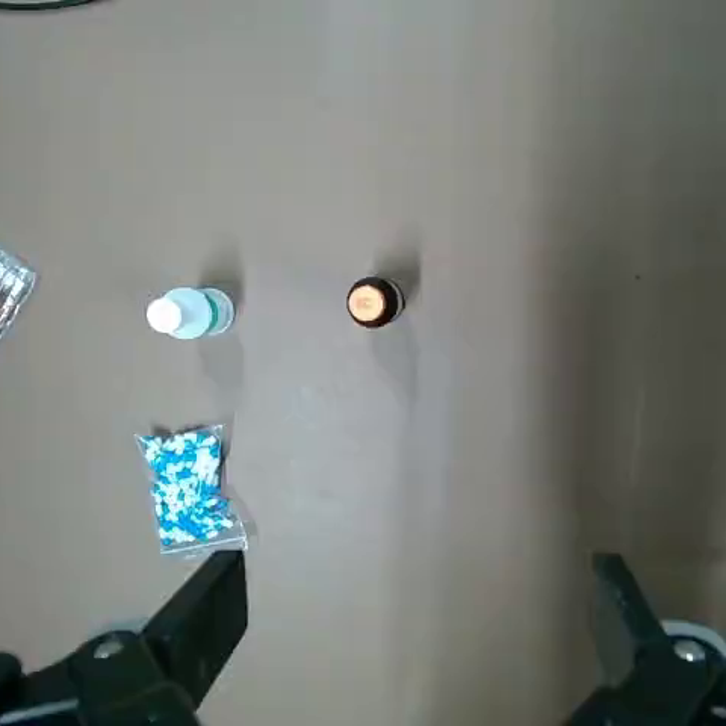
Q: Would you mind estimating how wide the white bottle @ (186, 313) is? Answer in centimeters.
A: Roughly 4.4 cm.
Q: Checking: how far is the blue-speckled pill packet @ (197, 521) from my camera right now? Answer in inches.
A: Roughly 23.8 in.
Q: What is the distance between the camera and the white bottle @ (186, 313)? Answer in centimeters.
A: Roughly 50.0 cm.
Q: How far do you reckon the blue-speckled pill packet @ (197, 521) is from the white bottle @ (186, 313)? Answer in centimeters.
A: Roughly 23.2 cm.
